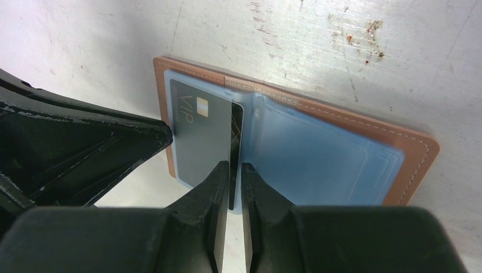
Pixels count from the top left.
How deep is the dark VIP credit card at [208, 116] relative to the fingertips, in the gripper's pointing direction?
1in
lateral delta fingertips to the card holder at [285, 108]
right 1in
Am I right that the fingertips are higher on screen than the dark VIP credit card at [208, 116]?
no
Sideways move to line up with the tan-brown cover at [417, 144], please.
right 3in
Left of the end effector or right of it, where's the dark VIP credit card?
left
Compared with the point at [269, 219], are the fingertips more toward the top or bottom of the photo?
top
